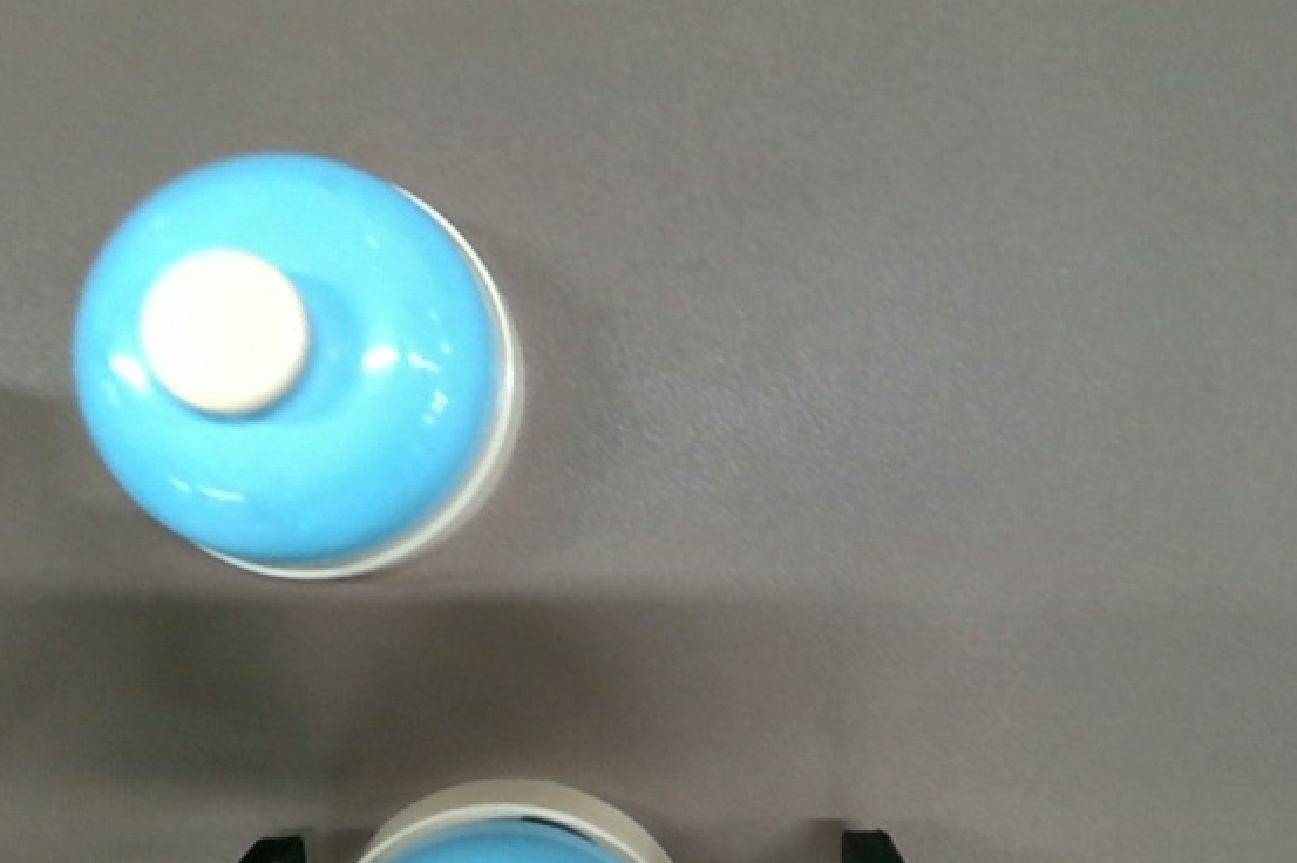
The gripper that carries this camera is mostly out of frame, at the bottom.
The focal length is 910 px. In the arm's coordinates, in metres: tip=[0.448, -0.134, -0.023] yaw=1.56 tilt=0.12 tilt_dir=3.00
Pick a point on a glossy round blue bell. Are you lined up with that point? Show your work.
Glossy round blue bell: pixel (303, 388)
Where the gripper would land: (573, 852)
Error right in the picture: about -0.030 m
Error up in the picture: about 0.077 m
Picture right, in the arm's axes = (cos(yaw), sin(yaw)) = (cos(1.56), sin(1.56)) = (0.011, 1.000)
Picture up, in the arm's axes = (-sin(yaw), cos(yaw)) = (-1.000, 0.011)
Move = error right * picture right + error up * picture up = -0.030 * (0.011, 1.000) + 0.077 * (-1.000, 0.011) = (-0.077, -0.029) m
Goal = tip + move = (0.448, -0.134) + (-0.077, -0.029) = (0.371, -0.163) m
Distance to move = sqrt((-0.077)^2 + (-0.029)^2) = 0.082 m
Lined up (within 0.02 m)? 0.082 >= 0.02, so no
